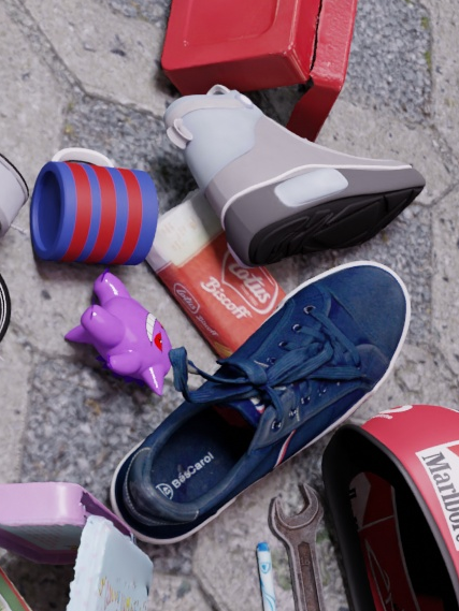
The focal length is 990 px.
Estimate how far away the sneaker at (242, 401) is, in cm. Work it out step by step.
Edges: (110, 505), (403, 282)
True size across the line of sight: about 27.0 cm
Size in the image = sqrt((403 - 110)^2 + (505 - 282)^2) = 368 px
Depth = focal length * true size / size in the image = 990 * 27.0 / 368 = 72.6 cm
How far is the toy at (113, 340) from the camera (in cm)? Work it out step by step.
Edges: (84, 311), (169, 370)
True size across the line of sight: about 8.0 cm
Size in the image = sqrt((169 - 84)^2 + (370 - 311)^2) = 103 px
Depth = focal length * true size / size in the image = 990 * 8.0 / 103 = 76.9 cm
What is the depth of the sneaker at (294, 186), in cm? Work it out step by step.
Edges: (165, 110), (402, 212)
True size across the line of sight: about 22.1 cm
Size in the image = sqrt((402 - 165)^2 + (212 - 110)^2) = 258 px
Depth = focal length * true size / size in the image = 990 * 22.1 / 258 = 84.8 cm
